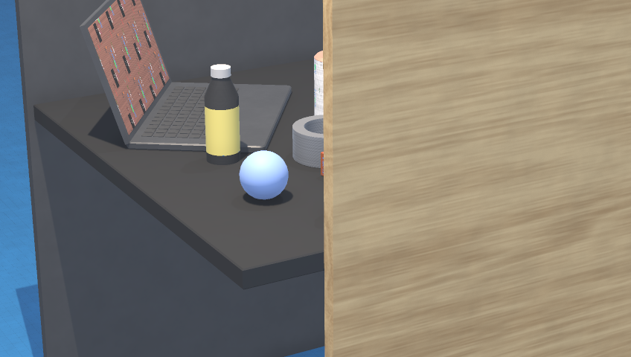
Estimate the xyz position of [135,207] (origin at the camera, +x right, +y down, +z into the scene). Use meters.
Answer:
(-0.326, 0.052, 2.689)

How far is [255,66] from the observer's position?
8.933 feet

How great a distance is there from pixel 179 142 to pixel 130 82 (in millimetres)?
153

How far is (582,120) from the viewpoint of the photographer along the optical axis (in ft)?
5.756

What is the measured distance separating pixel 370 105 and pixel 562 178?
30.0cm

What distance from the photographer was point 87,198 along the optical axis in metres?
2.636

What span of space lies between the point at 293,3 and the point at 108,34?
487mm

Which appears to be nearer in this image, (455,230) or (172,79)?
(455,230)

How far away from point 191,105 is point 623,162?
88.5 cm

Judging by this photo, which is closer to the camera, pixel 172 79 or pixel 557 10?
pixel 557 10

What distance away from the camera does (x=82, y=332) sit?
2716 millimetres

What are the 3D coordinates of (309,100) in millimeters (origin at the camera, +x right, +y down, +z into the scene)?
(-11, -134, 2538)

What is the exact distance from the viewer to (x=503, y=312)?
1.787m

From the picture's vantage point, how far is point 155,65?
2.536m

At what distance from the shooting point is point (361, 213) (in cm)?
163.6

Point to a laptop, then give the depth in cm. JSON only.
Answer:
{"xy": [153, 92], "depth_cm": 248.4}

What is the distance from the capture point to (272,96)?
251.9 cm

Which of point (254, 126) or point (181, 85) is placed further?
point (181, 85)
